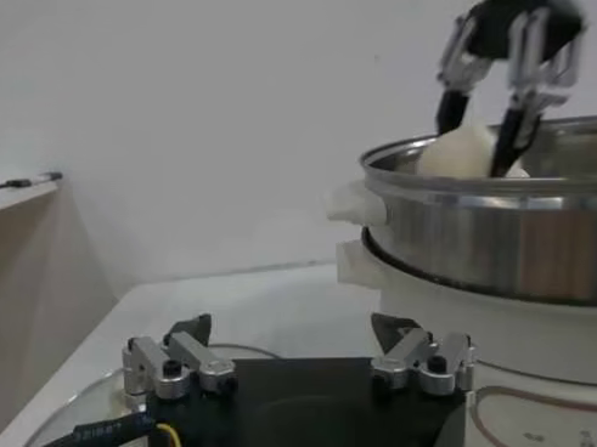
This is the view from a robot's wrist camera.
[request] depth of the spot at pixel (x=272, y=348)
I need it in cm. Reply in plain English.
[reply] 47.9 cm from the camera.
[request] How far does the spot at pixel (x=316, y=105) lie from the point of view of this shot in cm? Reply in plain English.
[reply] The spot at pixel (x=316, y=105) sits about 63.0 cm away.
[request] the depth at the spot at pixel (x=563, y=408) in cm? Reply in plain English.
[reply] 24.7 cm.
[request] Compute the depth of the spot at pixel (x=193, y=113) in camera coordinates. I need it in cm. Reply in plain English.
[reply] Depth: 63.1 cm.
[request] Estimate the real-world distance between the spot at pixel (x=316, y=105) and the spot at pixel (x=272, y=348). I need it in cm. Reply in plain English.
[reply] Close to 37.2 cm.
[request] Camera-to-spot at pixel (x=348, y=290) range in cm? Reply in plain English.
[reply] Depth: 60.0 cm.
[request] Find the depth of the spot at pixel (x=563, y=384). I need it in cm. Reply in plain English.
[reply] It's about 24.6 cm away.
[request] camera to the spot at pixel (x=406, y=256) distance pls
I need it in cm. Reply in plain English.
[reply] Looks like 29.1 cm.
